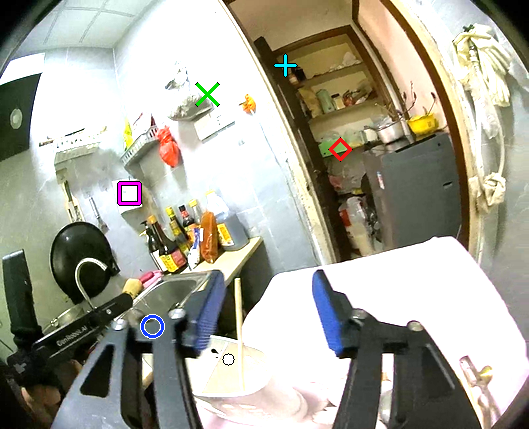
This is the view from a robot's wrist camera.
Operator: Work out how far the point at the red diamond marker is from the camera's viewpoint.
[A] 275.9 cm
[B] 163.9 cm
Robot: B
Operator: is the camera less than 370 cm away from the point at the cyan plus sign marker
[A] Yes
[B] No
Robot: A
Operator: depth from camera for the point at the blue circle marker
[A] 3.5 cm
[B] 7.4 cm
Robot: B
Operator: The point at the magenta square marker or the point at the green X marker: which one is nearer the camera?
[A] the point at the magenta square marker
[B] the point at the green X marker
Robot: B
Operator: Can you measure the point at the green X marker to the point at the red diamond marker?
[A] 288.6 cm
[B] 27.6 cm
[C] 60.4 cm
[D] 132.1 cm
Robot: D
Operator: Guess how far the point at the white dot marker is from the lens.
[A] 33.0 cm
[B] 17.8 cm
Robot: B
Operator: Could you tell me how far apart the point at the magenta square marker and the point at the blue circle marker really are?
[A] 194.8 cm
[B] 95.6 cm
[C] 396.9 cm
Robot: B
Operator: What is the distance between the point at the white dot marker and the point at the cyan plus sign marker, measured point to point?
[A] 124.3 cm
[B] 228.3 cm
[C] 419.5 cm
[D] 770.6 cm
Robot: B
